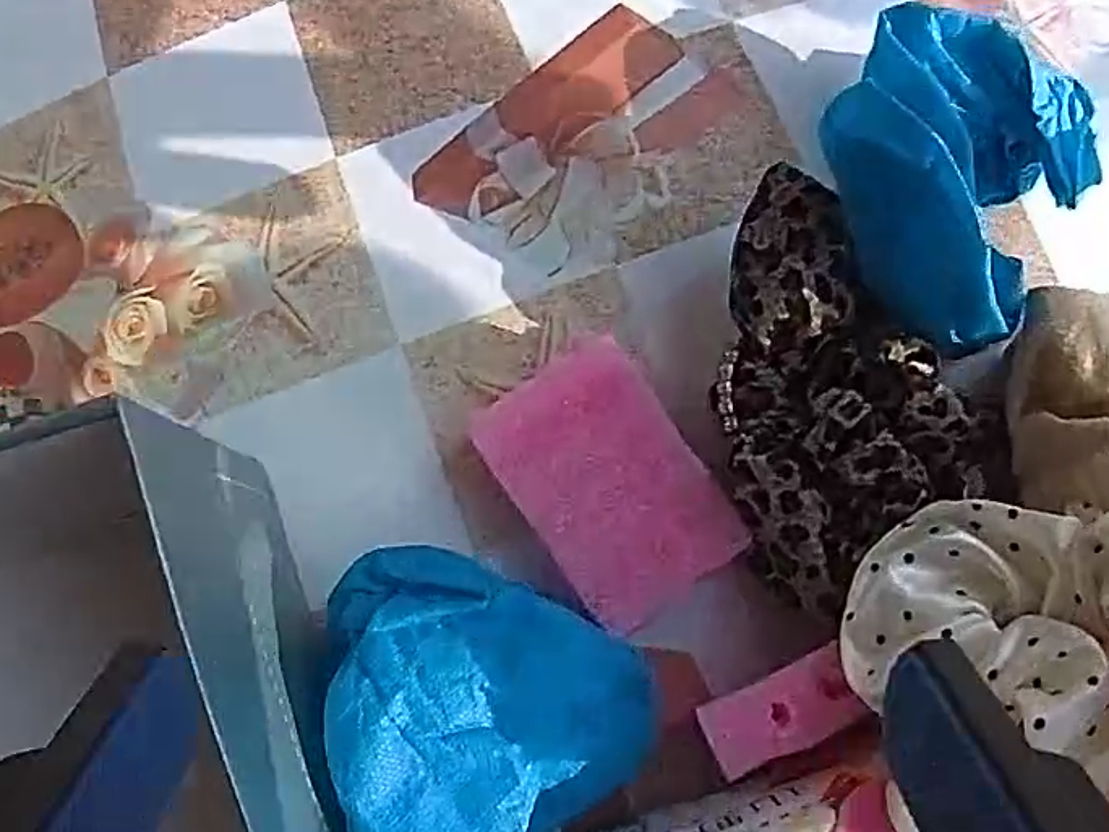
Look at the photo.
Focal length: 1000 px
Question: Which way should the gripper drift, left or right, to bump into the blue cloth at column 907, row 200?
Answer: right

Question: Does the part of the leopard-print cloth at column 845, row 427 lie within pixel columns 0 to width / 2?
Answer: no

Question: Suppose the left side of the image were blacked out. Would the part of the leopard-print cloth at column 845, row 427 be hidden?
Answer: no

